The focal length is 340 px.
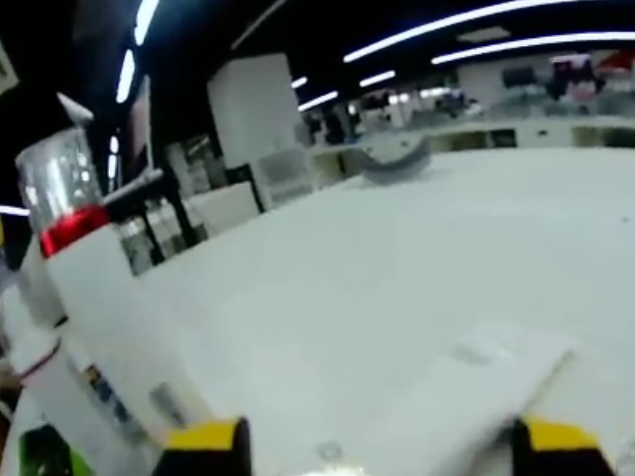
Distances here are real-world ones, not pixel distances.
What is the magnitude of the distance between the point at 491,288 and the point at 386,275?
9.5cm

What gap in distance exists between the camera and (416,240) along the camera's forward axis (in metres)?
0.35

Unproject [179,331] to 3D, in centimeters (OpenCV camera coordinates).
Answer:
(-13.6, 8.5, 29.8)

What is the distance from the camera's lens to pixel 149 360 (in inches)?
5.14

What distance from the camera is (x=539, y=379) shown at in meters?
0.12

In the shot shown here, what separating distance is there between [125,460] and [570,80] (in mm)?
5200

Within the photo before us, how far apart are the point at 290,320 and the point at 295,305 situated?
0.02 metres

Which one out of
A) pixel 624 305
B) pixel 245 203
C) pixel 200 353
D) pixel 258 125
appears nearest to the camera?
pixel 624 305

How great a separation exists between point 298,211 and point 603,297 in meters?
0.57

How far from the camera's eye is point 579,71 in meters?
3.10

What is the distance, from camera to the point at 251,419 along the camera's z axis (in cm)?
15.9

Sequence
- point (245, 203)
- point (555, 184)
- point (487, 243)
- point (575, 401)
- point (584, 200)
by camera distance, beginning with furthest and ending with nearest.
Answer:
point (245, 203)
point (555, 184)
point (584, 200)
point (487, 243)
point (575, 401)

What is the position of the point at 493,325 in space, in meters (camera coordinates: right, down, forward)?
(0.102, 0.050, 0.172)

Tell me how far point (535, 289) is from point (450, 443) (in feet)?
0.46

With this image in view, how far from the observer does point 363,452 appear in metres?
0.11

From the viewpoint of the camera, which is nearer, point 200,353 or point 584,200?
point 200,353

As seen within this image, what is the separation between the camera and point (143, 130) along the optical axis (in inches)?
28.90

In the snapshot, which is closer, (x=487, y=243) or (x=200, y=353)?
(x=200, y=353)

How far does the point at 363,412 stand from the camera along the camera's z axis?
142 millimetres

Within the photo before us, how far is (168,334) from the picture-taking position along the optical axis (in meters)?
0.30

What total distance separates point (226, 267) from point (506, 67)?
5182 millimetres

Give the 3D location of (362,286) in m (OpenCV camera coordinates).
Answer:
(0.037, 0.040, 0.275)
